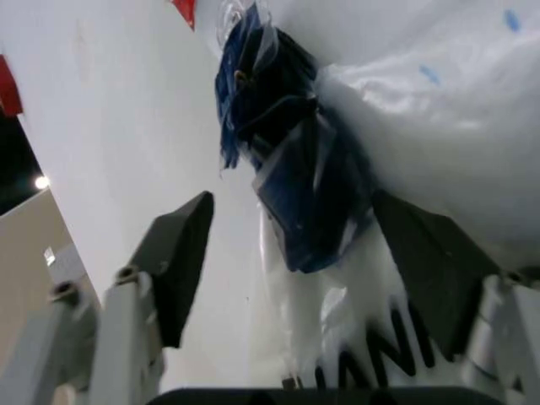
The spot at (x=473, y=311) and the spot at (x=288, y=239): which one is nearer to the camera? the spot at (x=473, y=311)
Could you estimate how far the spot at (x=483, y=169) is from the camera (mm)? 84 millimetres
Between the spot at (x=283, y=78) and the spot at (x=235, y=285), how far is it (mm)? 157 millimetres
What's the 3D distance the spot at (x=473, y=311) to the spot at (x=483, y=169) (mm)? 33 millimetres
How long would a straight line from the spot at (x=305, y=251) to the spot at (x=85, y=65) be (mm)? 378 millimetres
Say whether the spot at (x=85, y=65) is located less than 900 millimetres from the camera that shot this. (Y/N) Y
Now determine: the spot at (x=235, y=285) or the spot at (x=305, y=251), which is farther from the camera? the spot at (x=235, y=285)
